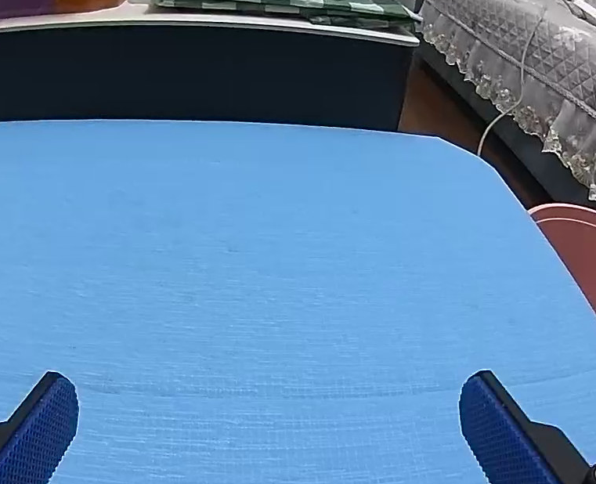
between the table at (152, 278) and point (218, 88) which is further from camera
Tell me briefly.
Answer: Point (218, 88) is more distant.
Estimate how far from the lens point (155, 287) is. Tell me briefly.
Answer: 0.275 m, roughly.
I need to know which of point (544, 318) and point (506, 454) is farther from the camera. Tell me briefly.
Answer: point (544, 318)
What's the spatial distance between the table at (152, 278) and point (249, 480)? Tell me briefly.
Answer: They're about 0.138 m apart.
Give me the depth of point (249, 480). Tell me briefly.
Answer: 0.192 m, roughly.
